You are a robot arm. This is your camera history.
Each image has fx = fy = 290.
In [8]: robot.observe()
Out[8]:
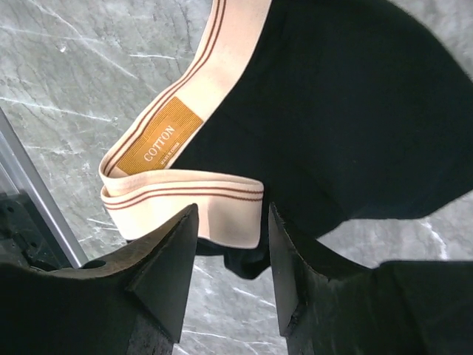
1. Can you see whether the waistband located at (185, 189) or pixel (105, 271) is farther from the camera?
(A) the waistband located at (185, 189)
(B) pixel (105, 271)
(A) the waistband located at (185, 189)
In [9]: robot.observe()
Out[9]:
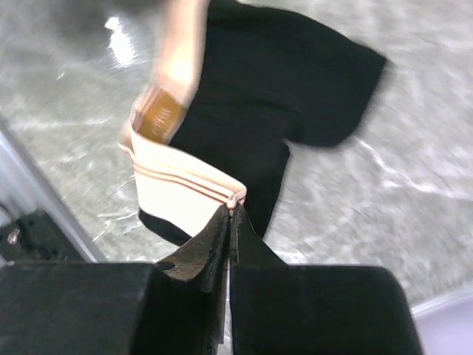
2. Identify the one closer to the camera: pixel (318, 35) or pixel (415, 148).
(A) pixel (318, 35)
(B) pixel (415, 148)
(A) pixel (318, 35)
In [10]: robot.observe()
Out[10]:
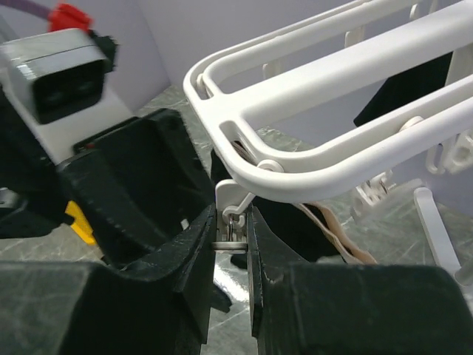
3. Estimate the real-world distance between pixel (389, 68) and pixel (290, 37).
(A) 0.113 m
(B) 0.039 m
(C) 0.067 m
(C) 0.067 m
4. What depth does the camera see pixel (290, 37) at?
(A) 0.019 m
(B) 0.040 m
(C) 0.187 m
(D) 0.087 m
(C) 0.187 m
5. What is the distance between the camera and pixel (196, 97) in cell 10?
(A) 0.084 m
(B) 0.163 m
(B) 0.163 m
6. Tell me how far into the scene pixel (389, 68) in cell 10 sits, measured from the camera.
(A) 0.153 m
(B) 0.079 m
(A) 0.153 m
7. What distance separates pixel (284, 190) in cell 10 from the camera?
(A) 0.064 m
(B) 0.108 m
(B) 0.108 m
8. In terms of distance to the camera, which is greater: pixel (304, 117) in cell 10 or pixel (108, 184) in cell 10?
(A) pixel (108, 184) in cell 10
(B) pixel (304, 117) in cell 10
(B) pixel (304, 117) in cell 10
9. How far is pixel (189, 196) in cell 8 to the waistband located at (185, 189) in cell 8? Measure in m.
0.005 m
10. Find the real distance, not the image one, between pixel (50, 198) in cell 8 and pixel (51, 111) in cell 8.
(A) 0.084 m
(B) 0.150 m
(A) 0.084 m
